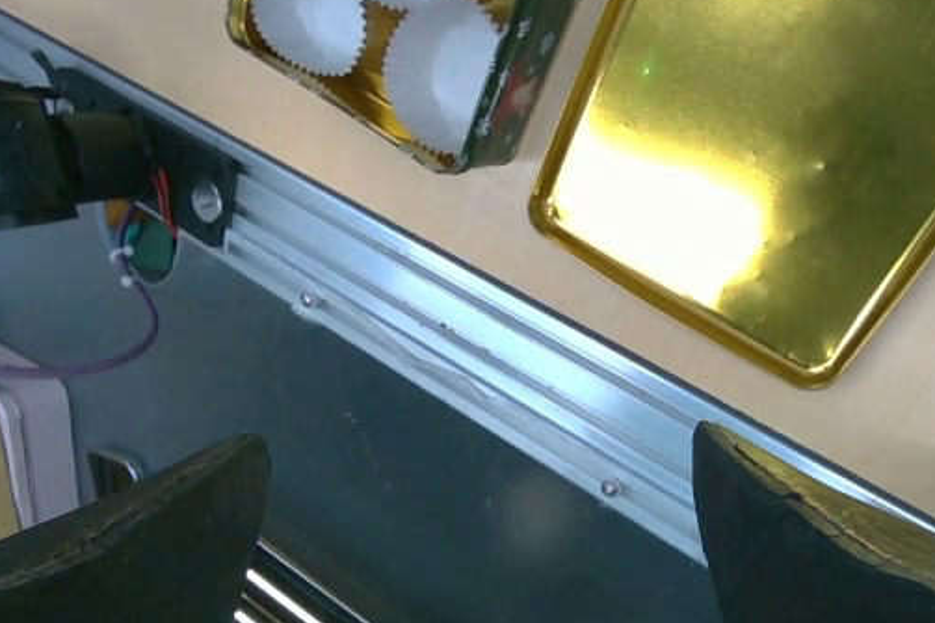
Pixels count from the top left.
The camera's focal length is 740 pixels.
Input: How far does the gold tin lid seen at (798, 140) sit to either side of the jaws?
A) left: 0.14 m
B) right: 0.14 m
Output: B
